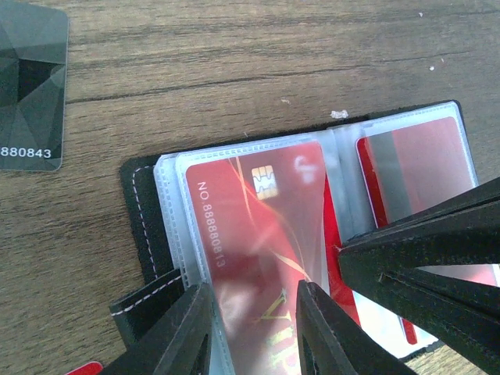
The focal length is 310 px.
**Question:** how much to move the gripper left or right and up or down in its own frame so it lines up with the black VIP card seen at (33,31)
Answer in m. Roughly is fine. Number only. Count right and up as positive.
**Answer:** (-0.07, 0.08)

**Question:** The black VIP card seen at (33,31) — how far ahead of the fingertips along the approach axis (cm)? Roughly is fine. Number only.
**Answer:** 4

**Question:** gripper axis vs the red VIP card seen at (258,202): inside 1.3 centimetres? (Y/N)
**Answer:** N

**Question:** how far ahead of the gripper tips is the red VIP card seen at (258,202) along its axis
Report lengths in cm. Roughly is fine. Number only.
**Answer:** 2

